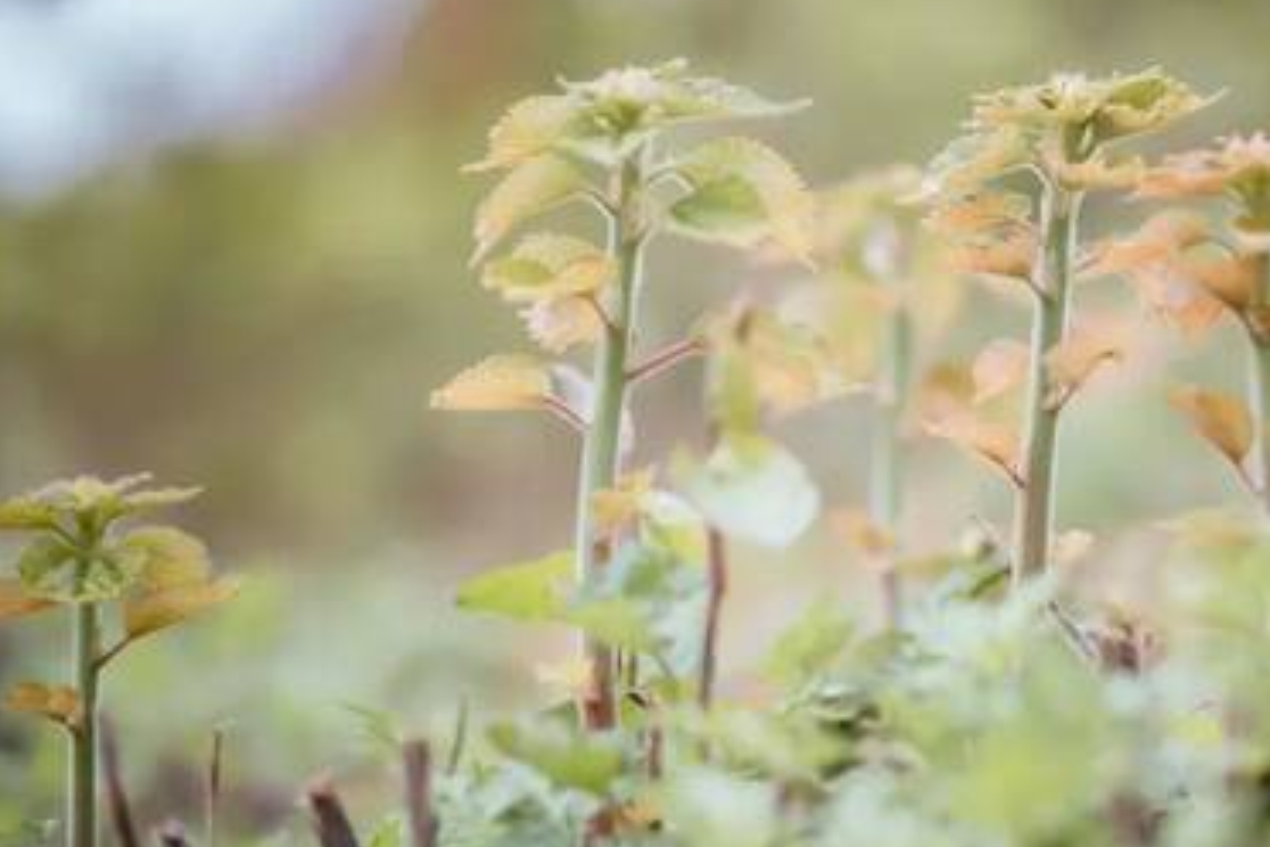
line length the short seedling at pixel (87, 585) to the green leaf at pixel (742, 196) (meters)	0.223
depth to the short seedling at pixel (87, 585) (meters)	0.807
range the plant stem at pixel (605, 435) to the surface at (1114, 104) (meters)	0.177
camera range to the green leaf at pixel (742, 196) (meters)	0.797
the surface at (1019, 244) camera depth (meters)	0.819
